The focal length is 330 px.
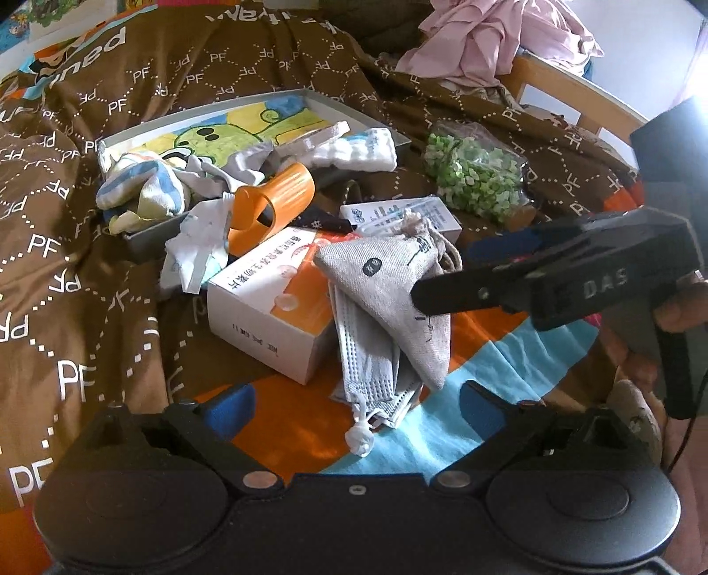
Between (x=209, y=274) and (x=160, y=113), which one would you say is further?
(x=160, y=113)

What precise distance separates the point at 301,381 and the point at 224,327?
0.193ft

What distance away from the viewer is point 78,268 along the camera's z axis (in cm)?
21.1

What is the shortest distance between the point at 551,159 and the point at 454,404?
0.415 metres

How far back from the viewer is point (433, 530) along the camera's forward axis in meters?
0.046

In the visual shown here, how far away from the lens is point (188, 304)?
0.691ft

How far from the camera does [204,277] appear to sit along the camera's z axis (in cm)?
18.4

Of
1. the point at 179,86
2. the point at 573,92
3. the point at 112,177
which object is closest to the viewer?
the point at 112,177

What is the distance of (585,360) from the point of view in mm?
248

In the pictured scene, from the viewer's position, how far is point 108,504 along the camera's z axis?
0.133 feet

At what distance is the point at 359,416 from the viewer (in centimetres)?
15.8

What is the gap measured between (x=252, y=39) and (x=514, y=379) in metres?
0.728

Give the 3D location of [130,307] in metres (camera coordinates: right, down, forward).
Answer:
(-0.155, 0.001, 0.186)

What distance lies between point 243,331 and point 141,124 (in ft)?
1.281

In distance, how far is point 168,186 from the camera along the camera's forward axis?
229 millimetres

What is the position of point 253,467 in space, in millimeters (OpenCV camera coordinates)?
(-23, 35, 63)

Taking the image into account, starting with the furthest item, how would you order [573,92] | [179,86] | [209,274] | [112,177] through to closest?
1. [573,92]
2. [179,86]
3. [112,177]
4. [209,274]

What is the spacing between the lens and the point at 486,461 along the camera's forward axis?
65mm

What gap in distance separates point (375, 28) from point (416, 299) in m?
0.855

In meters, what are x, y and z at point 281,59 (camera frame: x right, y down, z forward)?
(-0.148, -0.472, 0.496)

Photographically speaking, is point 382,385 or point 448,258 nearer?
point 382,385

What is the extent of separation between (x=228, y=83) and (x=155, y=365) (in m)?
0.529

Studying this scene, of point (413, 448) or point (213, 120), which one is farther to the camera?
point (213, 120)
